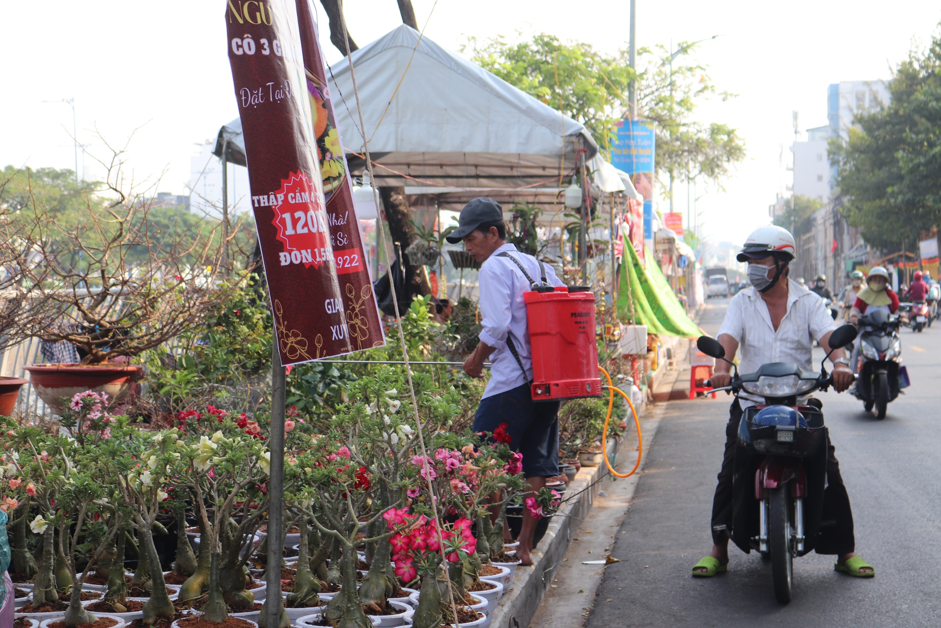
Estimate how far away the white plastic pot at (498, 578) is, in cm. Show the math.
Opposite edges: (481, 574), (507, 591)
True size ≈ 13.6 cm
Size in the image = sqrt((507 - 481)^2 + (591 - 574)^2) = 31 px
Focal length ≈ 870 px
Distance = focal length * true size / size in the image = 870 * 13.6 / 31 = 381.7 cm
